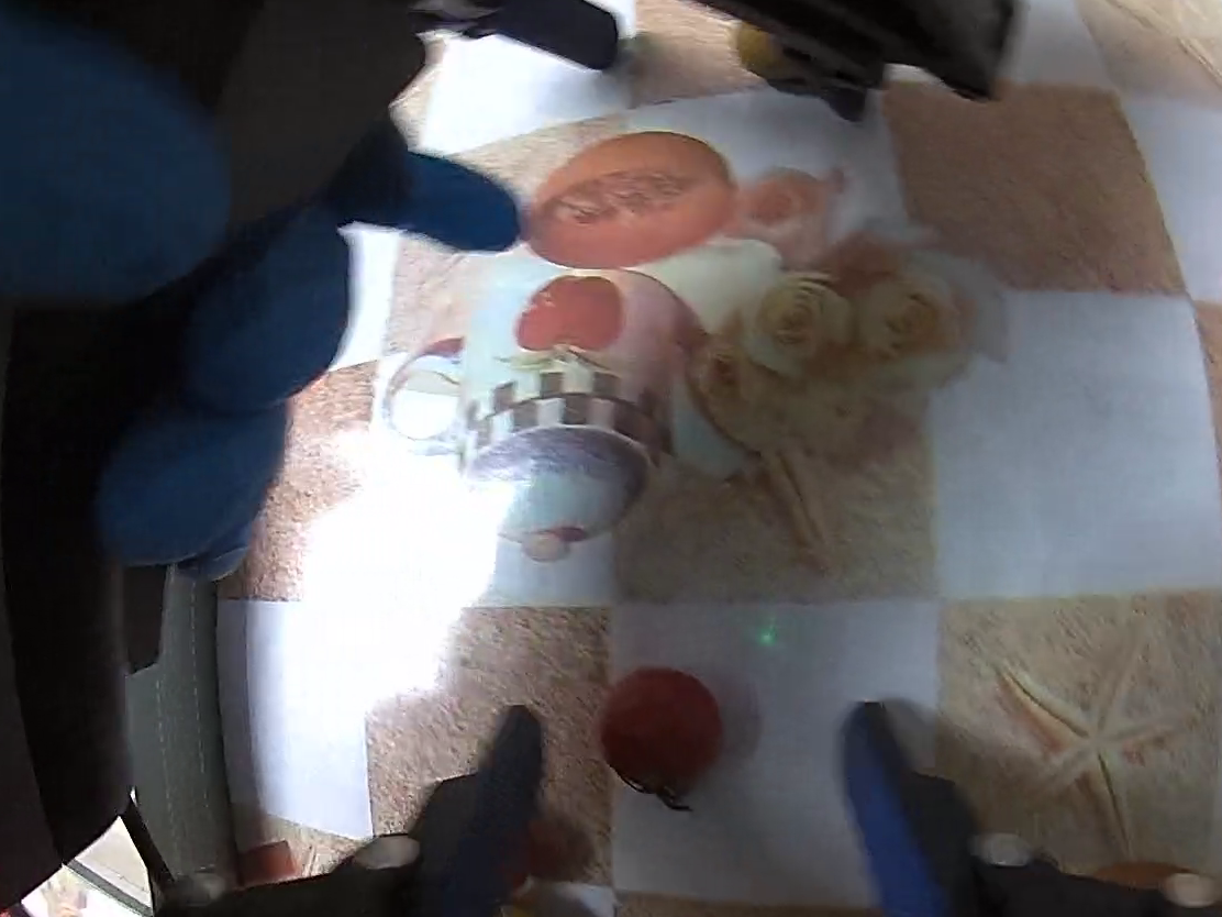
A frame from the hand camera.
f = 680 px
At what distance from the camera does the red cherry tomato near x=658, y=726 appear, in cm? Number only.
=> 11.5
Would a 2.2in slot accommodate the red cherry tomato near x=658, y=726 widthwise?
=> Yep
